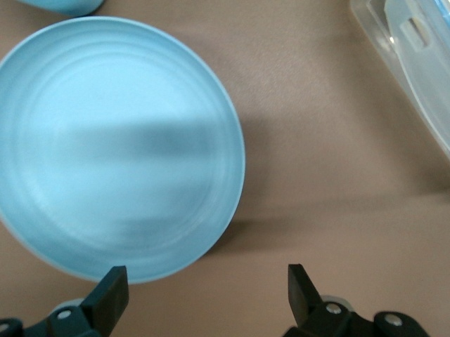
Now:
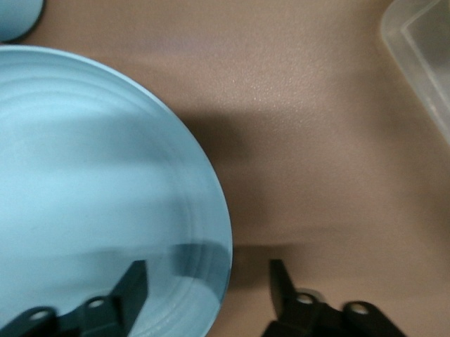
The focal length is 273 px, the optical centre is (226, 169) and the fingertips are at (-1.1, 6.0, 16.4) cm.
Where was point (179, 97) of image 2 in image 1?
[205, 56]
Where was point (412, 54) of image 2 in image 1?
[374, 21]
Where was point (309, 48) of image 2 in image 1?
[299, 18]
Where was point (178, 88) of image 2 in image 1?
[204, 49]
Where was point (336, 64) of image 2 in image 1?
[319, 30]
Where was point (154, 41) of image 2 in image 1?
[186, 14]
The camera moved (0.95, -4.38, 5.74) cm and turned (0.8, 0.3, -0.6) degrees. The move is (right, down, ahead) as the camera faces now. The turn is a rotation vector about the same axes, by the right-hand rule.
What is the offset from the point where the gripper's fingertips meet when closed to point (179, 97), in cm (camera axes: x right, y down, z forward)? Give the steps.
Match in image 1: (205, 56)
Lens distortion: small
With the camera's turn undone = (205, 56) rotated by (-0.8, -0.3, 0.6) degrees = (205, 60)
Parallax in y = 60 - 97 = -37 px
Pixels from centre = 60 - 169 = -109 px
Depth = (focal length * move down - pixels from centre * move ahead) / parallax = (273 * (-4.38) - (-109) * 5.74) / (-37) = (-1195.74 - (-625.66)) / (-37) = -570.08 / (-37) = 15.4 cm
Right of the camera = (x - centre x) * depth / focal length = (179 - 226) * 15.4 / 273 = -2.7 cm
Down from the camera = (y - centre y) * depth / focal length = (97 - 169) * 15.4 / 273 = -4.1 cm
Offset = (right, down, depth) - fingertips = (-2.7, -4.1, 15.4) - (-1.1, 6.0, 16.4) = (-1.6, -10.1, -1.0) cm
Between the fingers? no
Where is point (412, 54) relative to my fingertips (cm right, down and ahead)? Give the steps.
Match in image 1: (374, 21)
Lens distortion: small
With the camera's turn undone = (374, 21) rotated by (-0.8, -0.3, 0.6) degrees = (373, 28)
Parallax in x = 373 - 412 = -39 px
Pixels from centre = 373 - 226 = 147 px
Depth = (focal length * move right - pixels from centre * move ahead) / parallax = (273 * 0.95 - 147 * 5.74) / (-39) = (259.35 - 843.78) / (-39) = -584.43 / (-39) = 15.0 cm
Right of the camera = (x - centre x) * depth / focal length = (412 - 226) * 15.0 / 273 = 10.2 cm
Down from the camera = (y - centre y) * depth / focal length = (54 - 169) * 15.0 / 273 = -6.3 cm
Offset = (right, down, depth) - fingertips = (10.2, -6.3, 15.0) - (-1.1, 6.0, 16.4) = (11.3, -12.3, -1.4) cm
Between the fingers? no
